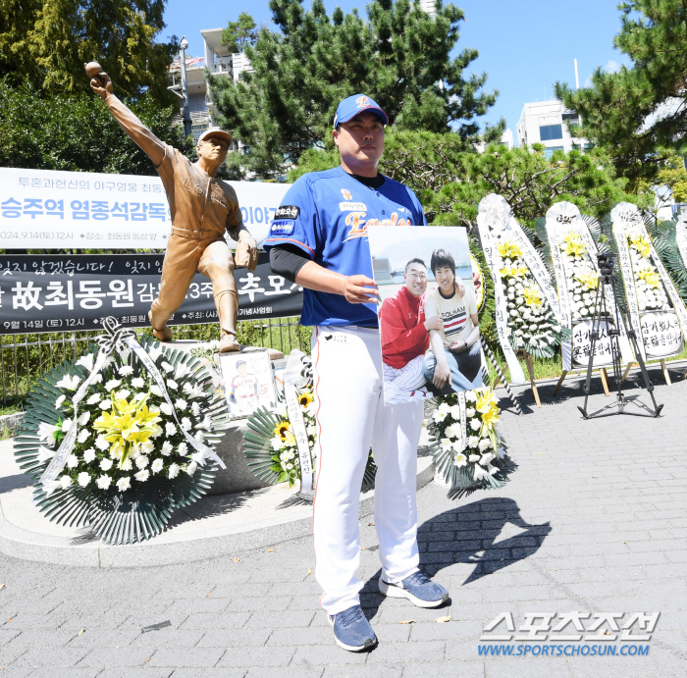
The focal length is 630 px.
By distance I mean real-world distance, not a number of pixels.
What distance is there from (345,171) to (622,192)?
838cm

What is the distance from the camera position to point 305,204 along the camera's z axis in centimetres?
240

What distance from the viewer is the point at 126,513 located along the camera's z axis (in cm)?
354

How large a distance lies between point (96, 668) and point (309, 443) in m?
1.89

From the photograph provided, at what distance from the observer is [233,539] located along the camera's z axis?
3.49 meters

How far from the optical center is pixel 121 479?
3.43 m

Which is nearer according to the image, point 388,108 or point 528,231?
point 528,231

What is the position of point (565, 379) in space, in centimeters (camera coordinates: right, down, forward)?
(316, 57, 895)

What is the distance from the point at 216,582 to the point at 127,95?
1979cm

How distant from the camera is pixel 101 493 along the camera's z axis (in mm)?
3537

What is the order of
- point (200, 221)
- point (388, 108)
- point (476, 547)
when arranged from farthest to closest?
point (388, 108), point (200, 221), point (476, 547)

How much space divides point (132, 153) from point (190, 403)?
15.7 m

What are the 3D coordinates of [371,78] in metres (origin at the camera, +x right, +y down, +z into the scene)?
(0.68, -6.34, 15.38)

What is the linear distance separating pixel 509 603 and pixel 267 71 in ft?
52.3

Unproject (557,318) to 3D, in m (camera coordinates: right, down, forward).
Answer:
(2.48, -0.24, 7.28)

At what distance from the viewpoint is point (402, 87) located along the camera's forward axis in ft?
52.1

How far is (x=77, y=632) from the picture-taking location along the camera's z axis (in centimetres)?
266

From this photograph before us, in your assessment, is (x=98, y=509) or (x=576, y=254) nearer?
(x=98, y=509)

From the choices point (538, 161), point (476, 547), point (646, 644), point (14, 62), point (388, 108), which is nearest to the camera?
point (646, 644)

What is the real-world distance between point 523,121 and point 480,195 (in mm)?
74767

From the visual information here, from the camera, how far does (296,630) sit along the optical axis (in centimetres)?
254

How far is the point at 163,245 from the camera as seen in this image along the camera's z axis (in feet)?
27.8

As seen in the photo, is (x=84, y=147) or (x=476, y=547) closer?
(x=476, y=547)
